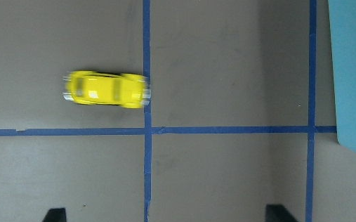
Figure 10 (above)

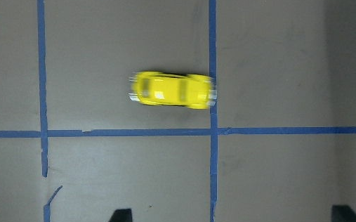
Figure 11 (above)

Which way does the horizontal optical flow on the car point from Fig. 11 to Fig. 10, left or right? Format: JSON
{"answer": "left"}
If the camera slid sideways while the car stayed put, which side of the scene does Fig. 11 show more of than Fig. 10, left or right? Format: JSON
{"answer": "left"}
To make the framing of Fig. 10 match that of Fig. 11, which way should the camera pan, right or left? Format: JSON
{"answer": "left"}
